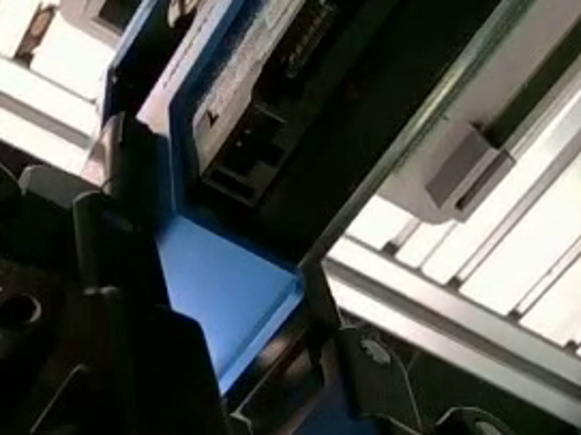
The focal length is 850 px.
Please compute the straight-line distance between the spot at <442, 311> and the spot at <320, 356>.
[A] 33.8cm
[B] 21.7cm
A
What's the z-distance of the spot at <18, 421> from the camera?
[A] 9.5cm
[B] 5.3cm
A
Next: depth of the spot at <519, 35> minus depth of the spot at <320, 356>.
[A] 41.1cm
[B] 15.3cm
[C] 25.1cm
[D] 9.3cm
C
